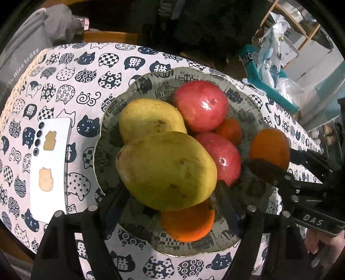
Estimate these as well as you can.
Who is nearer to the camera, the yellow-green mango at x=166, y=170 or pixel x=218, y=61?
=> the yellow-green mango at x=166, y=170
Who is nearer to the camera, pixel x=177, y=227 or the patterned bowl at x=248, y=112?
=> pixel x=177, y=227
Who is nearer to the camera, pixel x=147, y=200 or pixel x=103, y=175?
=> pixel x=147, y=200
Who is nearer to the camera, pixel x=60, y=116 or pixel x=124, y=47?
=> pixel x=60, y=116
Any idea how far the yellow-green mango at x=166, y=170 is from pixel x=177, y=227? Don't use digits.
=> seven centimetres
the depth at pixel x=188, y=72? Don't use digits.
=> twenty centimetres
